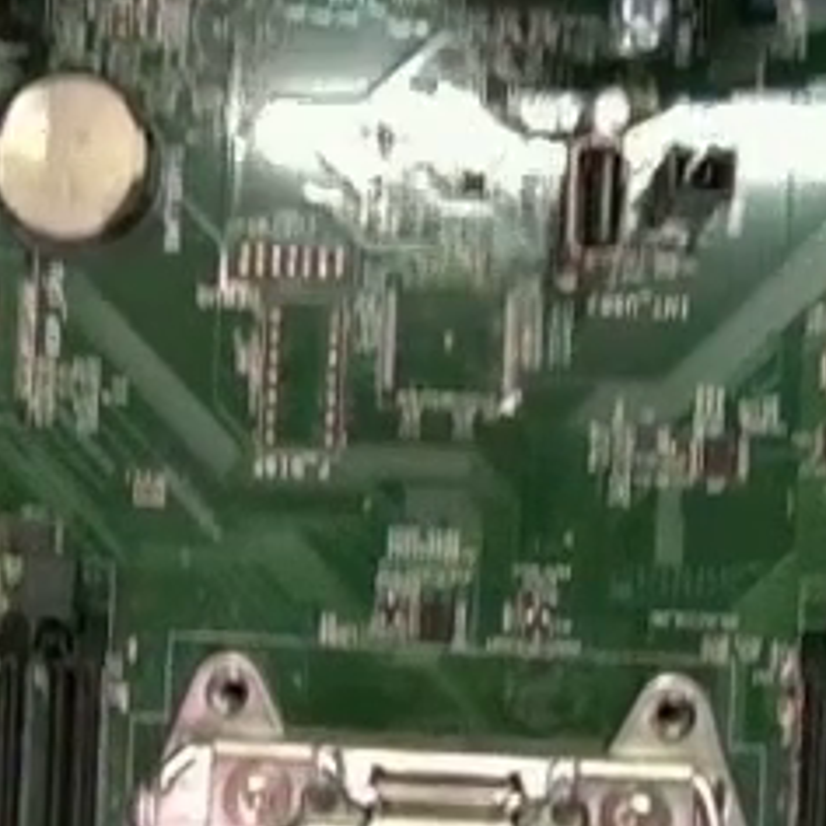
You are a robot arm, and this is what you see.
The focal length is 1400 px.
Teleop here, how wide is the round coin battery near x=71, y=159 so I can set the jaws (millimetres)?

~22 millimetres

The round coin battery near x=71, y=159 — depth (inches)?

~7 inches

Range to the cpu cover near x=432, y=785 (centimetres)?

~17 centimetres

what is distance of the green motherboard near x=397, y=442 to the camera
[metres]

~0.18 metres

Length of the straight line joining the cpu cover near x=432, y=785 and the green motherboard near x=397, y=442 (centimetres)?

~4 centimetres

